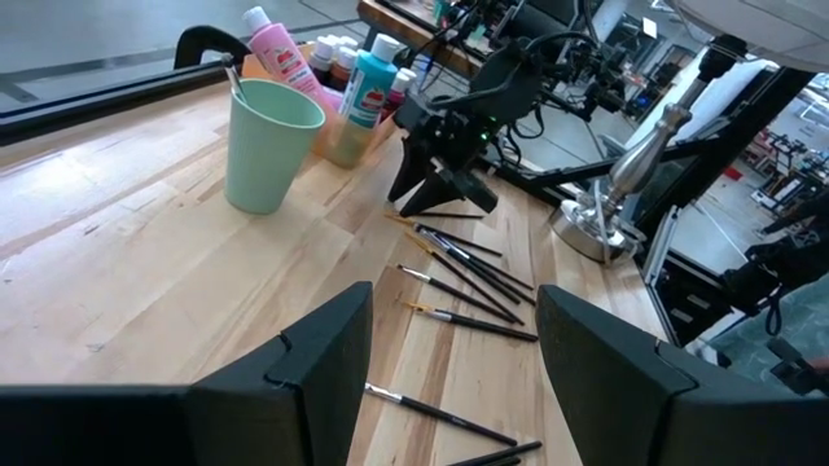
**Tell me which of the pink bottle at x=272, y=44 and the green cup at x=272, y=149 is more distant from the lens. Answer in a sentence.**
The more distant is the pink bottle.

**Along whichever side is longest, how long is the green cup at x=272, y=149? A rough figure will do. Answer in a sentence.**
I'd guess 0.12 metres.

